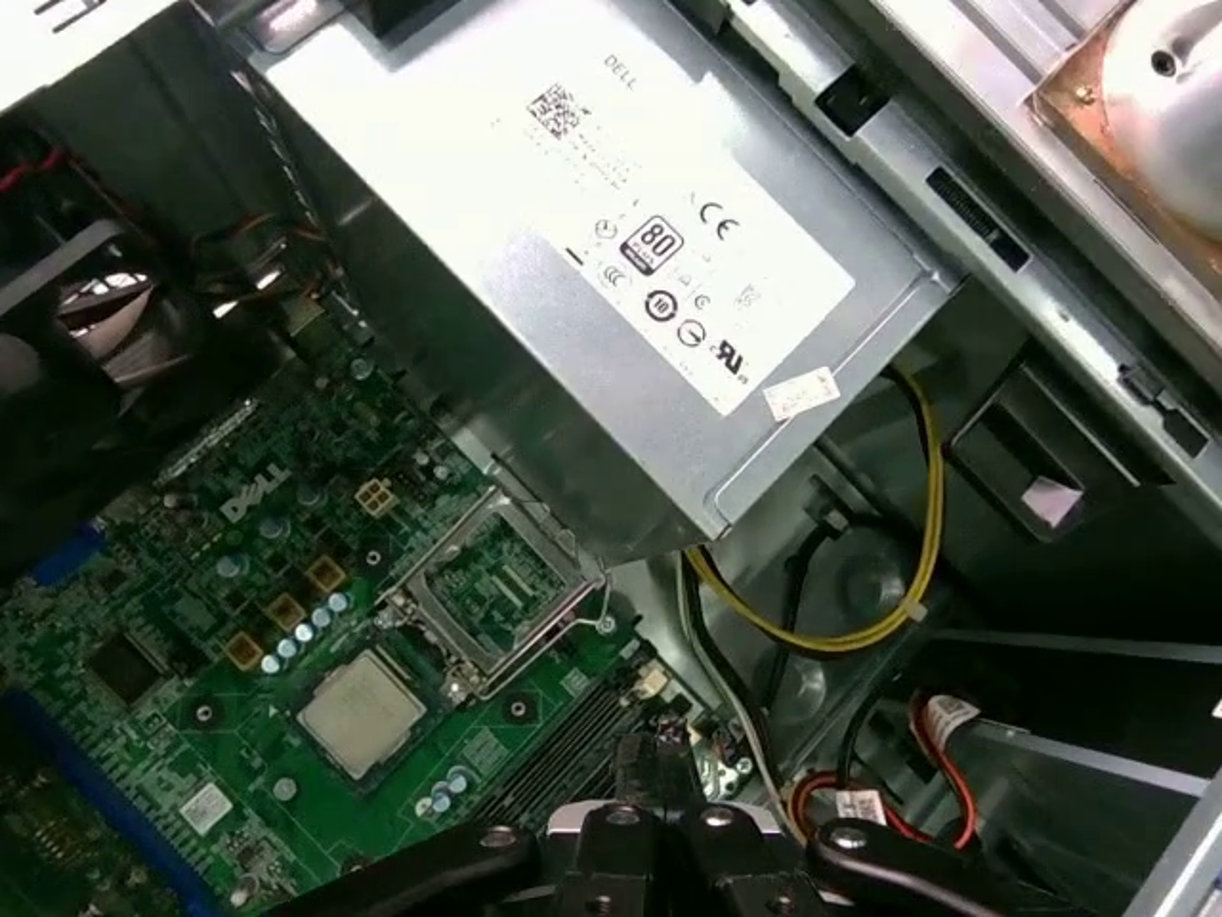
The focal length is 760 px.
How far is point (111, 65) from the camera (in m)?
0.135
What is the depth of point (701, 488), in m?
0.148
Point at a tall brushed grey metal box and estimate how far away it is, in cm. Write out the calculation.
Location: (613, 249)
Edge pixels: (399, 36), (807, 444)
Size in pixels = √((807 - 399)² + (444 - 36)²) = 577 px
True size ≈ 11.8 cm
Distance from the camera = focal length · true size / size in pixels = 760 · 11.8 / 577 = 15.5 cm
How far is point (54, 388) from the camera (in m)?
0.164
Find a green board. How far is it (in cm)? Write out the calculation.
Location: (325, 488)
Edge pixels: (135, 804), (480, 476)
Size in pixels = √((480 - 135)² + (804 - 476)²) = 476 px
True size ≈ 15.8 cm
Distance from the camera = focal length · true size / size in pixels = 760 · 15.8 / 476 = 25.2 cm
